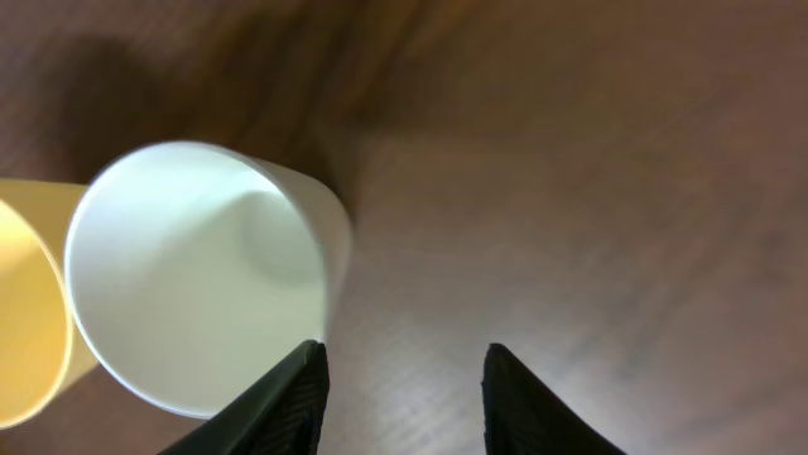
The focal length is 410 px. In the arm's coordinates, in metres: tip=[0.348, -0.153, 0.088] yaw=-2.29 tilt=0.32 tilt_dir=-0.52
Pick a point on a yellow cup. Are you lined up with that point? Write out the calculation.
Yellow cup: at (46, 355)
Spot straight below the gripper: (414, 276)
Gap right in the image ≈ -0.138 m
Gap up in the image ≈ -0.022 m
Image right, in the arm's axes = (cos(yaw), sin(yaw)) = (cos(-2.29), sin(-2.29)) = (-0.659, -0.752)
Image up, in the arm's axes = (-sin(yaw), cos(yaw)) = (0.752, -0.659)
Move = gap right × image right + gap up × image up = -0.138 × (-0.659, -0.752) + (-0.022) × (0.752, -0.659) = (0.074, 0.118) m
New position = tip + move = (0.348, -0.153) + (0.074, 0.118) = (0.422, -0.035) m
Length of the move = √(0.074² + 0.118²) = 0.139 m
Lined up (within 0.02 m)? 0.139 ≥ 0.02, so no
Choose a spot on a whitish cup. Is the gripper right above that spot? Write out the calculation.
Whitish cup: at (208, 247)
Spot straight below the gripper: (414, 276)
Gap right in the image ≈ -0.088 m
Gap up in the image ≈ 0.016 m
Image right, in the arm's axes = (cos(yaw), sin(yaw)) = (cos(-2.29), sin(-2.29)) = (-0.659, -0.752)
Image up, in the arm's axes = (-sin(yaw), cos(yaw)) = (0.752, -0.659)
Move = gap right × image right + gap up × image up = -0.088 × (-0.659, -0.752) + 0.016 × (0.752, -0.659) = (0.070, 0.056) m
New position = tip + move = (0.348, -0.153) + (0.070, 0.056) = (0.418, -0.097) m
Length of the move = √(0.070² + 0.056²) = 0.090 m
Lined up (within 0.02 m)? 0.090 ≥ 0.02, so no
